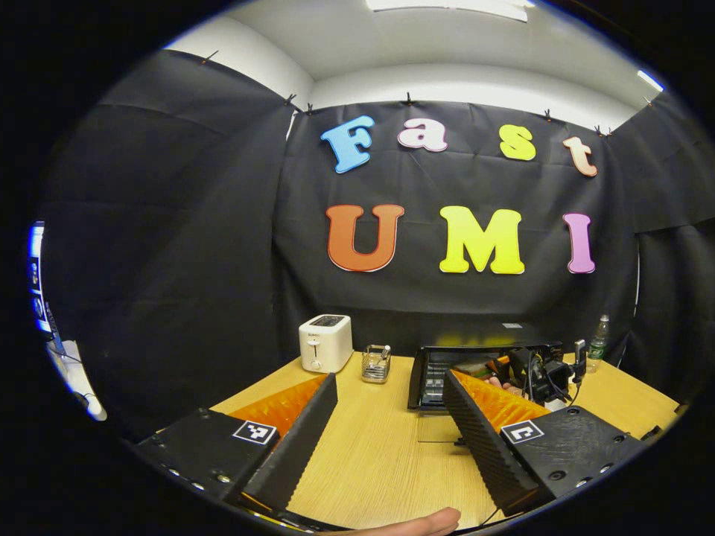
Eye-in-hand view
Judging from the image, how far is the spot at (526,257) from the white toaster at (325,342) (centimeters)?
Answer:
78.3 centimeters.
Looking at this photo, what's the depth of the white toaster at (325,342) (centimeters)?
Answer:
59.6 centimeters.
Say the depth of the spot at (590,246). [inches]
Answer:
24.3 inches.
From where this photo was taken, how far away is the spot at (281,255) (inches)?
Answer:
37.3 inches.
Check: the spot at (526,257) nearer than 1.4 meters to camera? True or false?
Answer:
True.
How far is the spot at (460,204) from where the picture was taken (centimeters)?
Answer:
84.9 centimeters.
